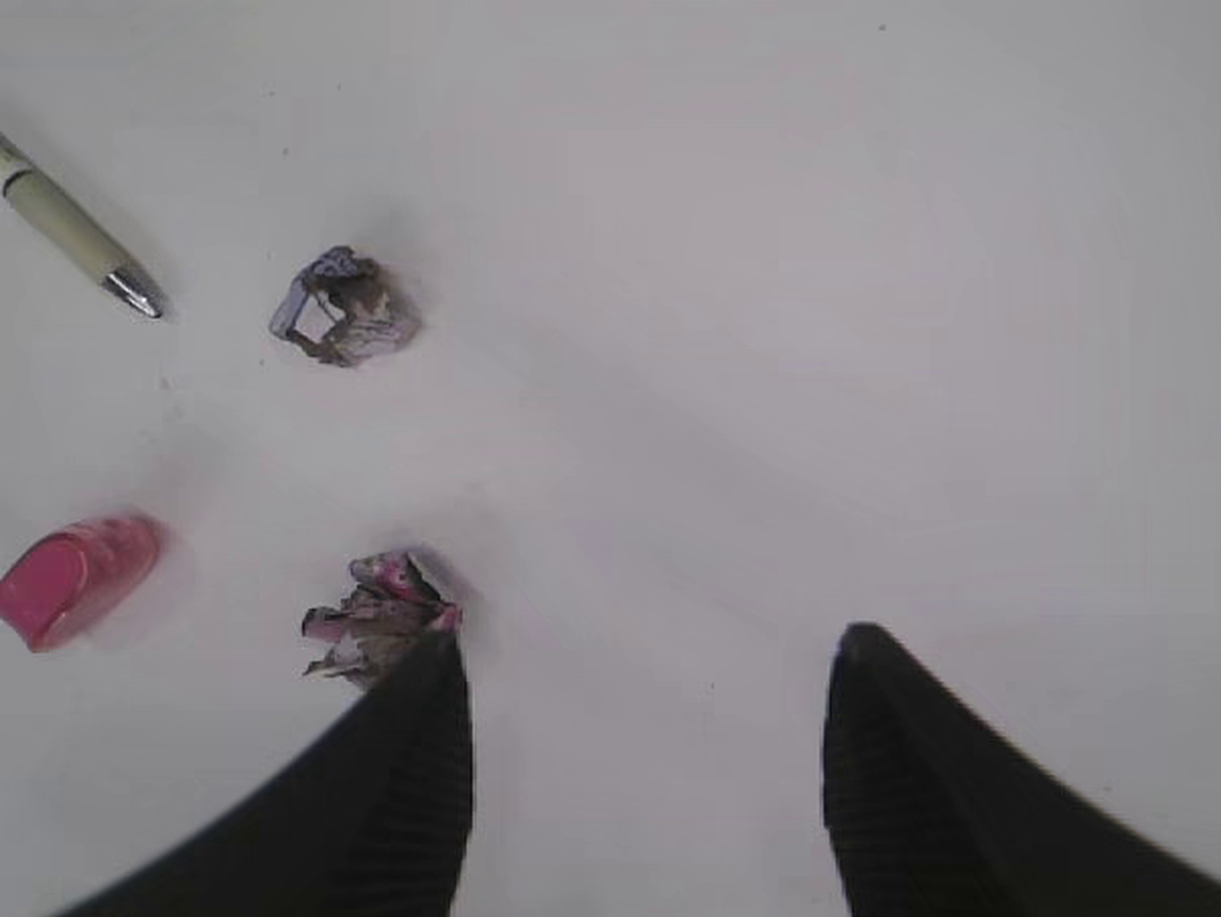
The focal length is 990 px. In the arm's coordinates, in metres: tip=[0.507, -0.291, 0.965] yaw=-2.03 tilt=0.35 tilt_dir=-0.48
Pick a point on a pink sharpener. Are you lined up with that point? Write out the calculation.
Pink sharpener: pixel (88, 567)
Spot straight below the gripper: (625, 485)
Gap right in the image ≈ -0.140 m
Gap up in the image ≈ -0.016 m
Image right, in the arm's axes = (cos(yaw), sin(yaw)) = (cos(-2.03), sin(-2.03)) = (-0.443, -0.896)
Image up, in the arm's axes = (-sin(yaw), cos(yaw)) = (0.896, -0.443)
Move = gap right × image right + gap up × image up = -0.140 × (-0.443, -0.896) + (-0.016) × (0.896, -0.443) = (0.048, 0.133) m
New position = tip + move = (0.507, -0.291) + (0.048, 0.133) = (0.555, -0.158) m
Length of the move = √(0.048² + 0.133²) = 0.141 m
Lined up (within 0.02 m)? 0.141 ≥ 0.02, so no
